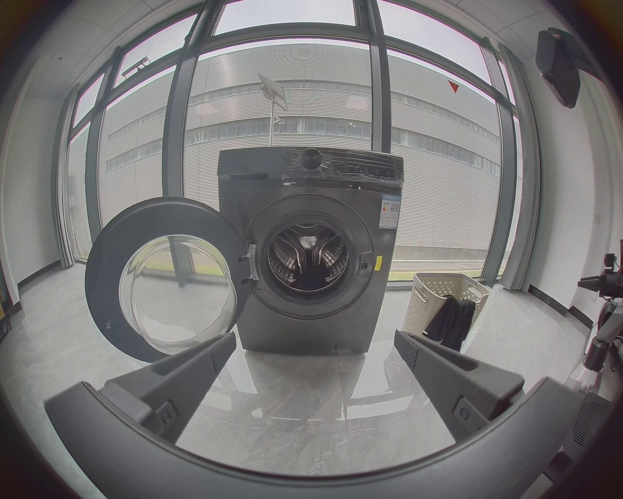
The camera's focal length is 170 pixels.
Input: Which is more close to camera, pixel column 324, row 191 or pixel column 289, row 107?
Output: pixel column 324, row 191
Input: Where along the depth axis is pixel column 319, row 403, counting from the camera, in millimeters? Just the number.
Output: 492
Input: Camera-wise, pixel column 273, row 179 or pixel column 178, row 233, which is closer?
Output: pixel column 178, row 233
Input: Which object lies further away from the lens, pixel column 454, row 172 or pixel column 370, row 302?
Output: pixel column 454, row 172
